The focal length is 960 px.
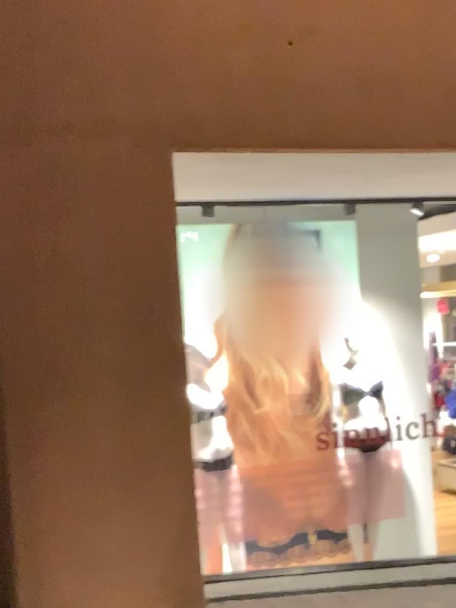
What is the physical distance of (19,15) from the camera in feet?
12.3

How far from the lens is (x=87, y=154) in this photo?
12.5 ft

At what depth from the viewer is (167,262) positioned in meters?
3.88

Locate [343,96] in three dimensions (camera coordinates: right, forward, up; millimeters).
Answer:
(492, 4153, 880)

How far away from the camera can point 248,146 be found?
4.00 meters

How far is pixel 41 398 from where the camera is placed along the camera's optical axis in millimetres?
3692

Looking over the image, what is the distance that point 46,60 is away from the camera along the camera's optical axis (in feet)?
12.4

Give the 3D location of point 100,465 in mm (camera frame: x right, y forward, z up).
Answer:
(-498, 3758, -630)

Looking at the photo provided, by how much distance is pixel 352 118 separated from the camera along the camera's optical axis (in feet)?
13.6

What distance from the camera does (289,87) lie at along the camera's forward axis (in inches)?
161

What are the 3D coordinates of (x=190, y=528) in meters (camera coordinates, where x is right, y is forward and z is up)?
(-0.16, 3.88, -0.91)

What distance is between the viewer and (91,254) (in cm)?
378
